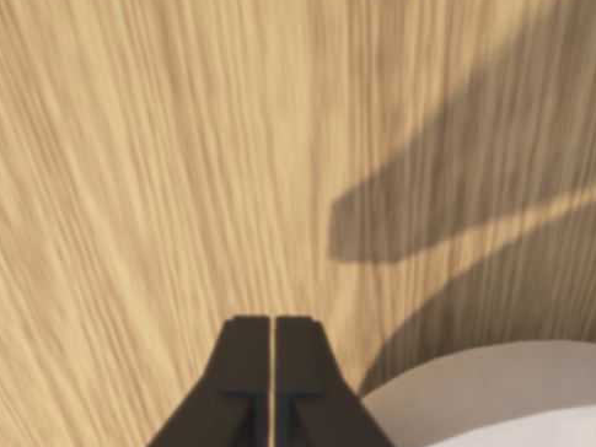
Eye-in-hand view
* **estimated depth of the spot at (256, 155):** 10.0 centimeters.
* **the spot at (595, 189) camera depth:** 10.8 centimeters.
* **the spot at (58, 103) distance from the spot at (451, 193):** 10.2 centimeters.
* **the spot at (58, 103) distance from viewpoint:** 9.3 centimeters.
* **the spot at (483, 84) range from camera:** 9.6 centimeters.
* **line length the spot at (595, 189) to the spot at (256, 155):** 8.8 centimeters.
